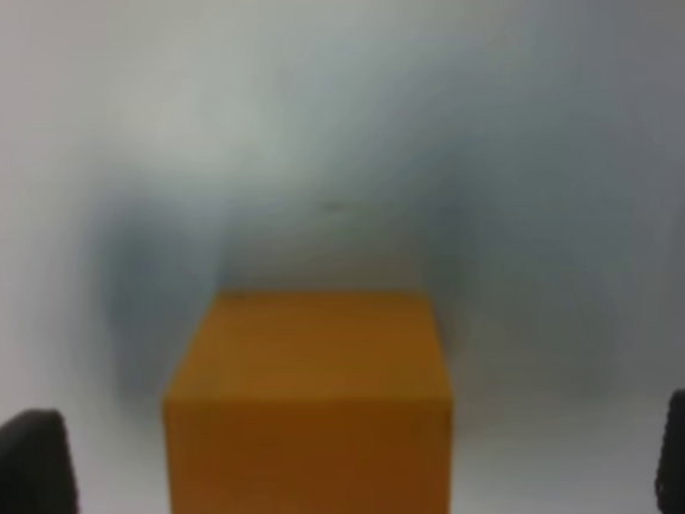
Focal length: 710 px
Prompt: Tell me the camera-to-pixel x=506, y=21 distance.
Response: 11.5 centimetres.

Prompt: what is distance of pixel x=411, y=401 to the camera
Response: 10.1 centimetres.

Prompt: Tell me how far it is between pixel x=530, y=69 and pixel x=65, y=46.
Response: 7.6 centimetres.

